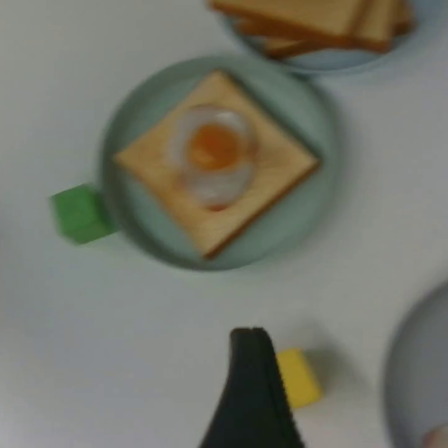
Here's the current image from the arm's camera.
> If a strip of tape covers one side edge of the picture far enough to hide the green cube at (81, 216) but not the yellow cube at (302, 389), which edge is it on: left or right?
Left.
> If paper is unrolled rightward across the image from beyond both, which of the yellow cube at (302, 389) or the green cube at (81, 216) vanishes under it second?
The yellow cube.
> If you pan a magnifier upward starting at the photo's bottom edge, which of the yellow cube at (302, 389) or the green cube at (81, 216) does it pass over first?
The yellow cube.
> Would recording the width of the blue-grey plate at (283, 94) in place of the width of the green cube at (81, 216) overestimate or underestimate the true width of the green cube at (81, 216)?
Overestimate.
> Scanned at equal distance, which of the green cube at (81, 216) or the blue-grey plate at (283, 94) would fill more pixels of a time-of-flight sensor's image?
The blue-grey plate.
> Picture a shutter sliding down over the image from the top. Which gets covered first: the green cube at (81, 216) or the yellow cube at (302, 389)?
The green cube.
